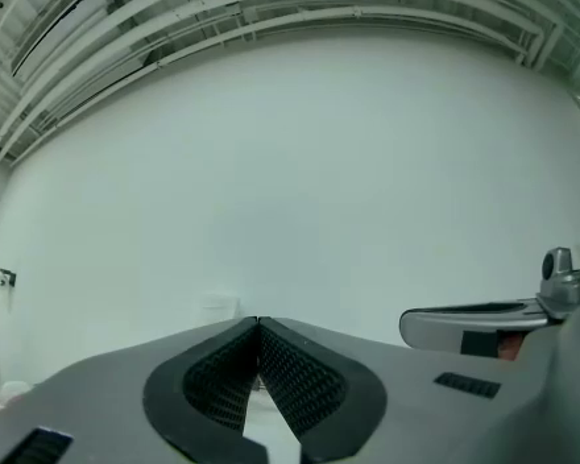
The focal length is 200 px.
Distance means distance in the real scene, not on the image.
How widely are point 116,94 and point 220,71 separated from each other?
3.551ft

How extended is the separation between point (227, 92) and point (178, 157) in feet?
1.486

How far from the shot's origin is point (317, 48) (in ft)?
3.134

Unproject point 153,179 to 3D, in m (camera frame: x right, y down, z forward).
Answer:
(-0.593, -0.229, 0.728)

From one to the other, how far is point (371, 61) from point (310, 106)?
55.9cm

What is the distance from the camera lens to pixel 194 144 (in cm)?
76.8

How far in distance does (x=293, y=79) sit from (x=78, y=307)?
59.42 inches

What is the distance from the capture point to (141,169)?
29.90 inches

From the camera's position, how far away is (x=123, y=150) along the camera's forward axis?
2.701 ft

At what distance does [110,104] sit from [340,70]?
175.1 cm

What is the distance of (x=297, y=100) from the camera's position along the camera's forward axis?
2.621 feet

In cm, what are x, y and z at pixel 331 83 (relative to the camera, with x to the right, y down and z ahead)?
(22.3, -70.8, 82.8)

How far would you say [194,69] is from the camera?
3.308 feet

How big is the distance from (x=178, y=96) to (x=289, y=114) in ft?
2.400

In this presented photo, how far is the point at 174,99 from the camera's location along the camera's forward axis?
2.996ft

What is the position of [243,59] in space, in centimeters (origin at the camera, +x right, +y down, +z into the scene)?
(-25.2, -107.3, 97.0)

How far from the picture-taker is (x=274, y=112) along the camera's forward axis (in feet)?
2.568

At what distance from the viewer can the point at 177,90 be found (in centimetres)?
94.4
